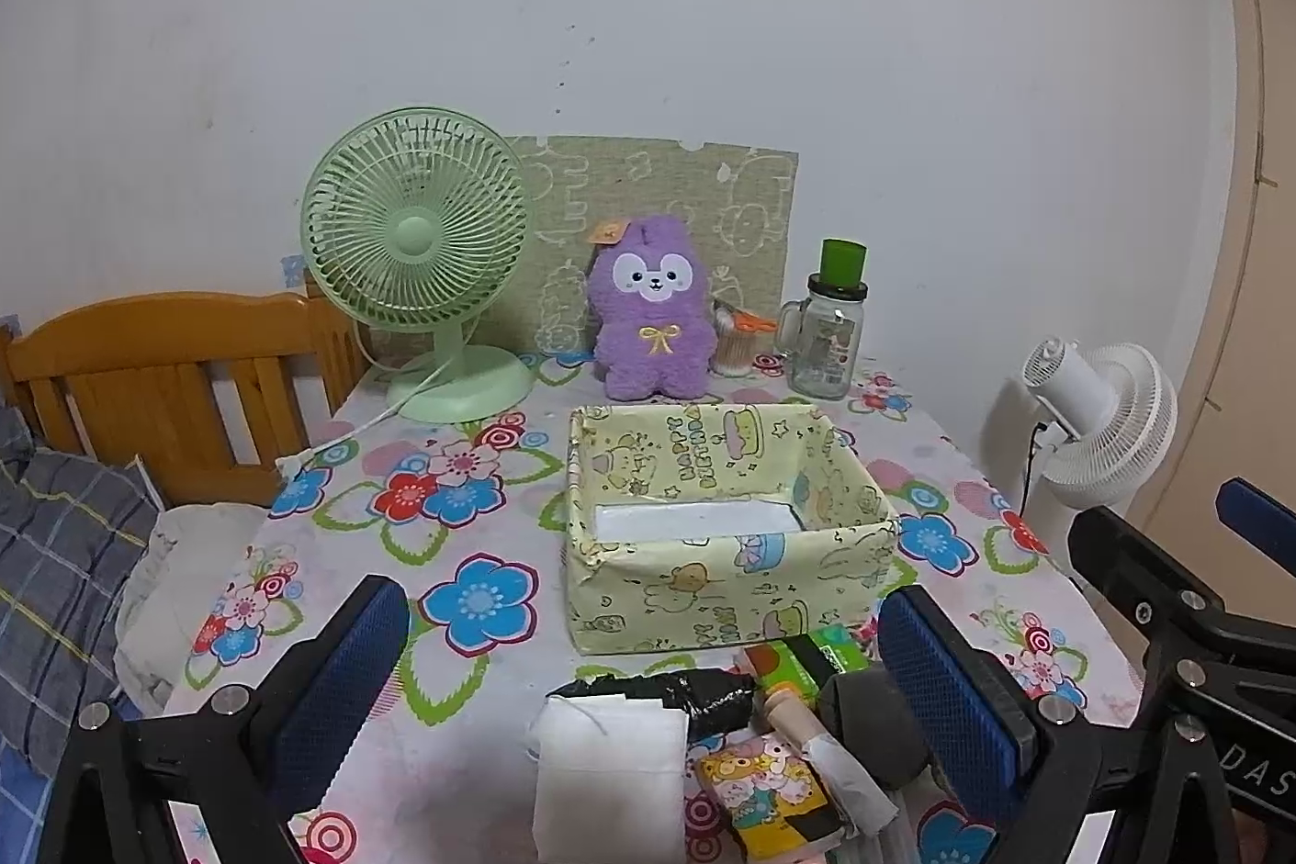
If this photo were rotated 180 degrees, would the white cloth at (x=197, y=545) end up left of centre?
No
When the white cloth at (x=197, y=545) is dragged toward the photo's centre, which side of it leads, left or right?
Right
